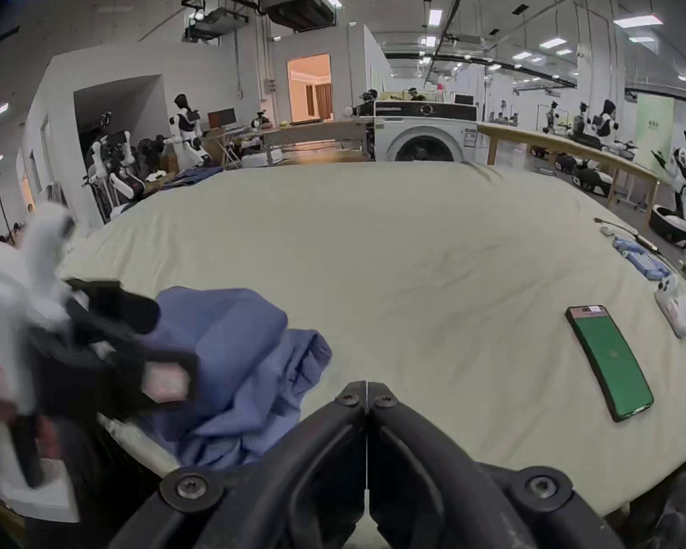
Camera distance of the point at (170, 235)?
1) 1023 millimeters
2) 541 millimeters
2) 541 millimeters
Which one is farther, camera-wise: the point at (455, 309) or the point at (372, 179)?
1) the point at (455, 309)
2) the point at (372, 179)
2) the point at (372, 179)
The point at (271, 165) to the point at (148, 254), how far?
1) 1630 millimeters
2) 742 millimeters
1) 1630 millimeters
Please determine whether the point at (271, 165) is closer to the camera than the point at (289, 140).
1) No
2) Yes
1) No
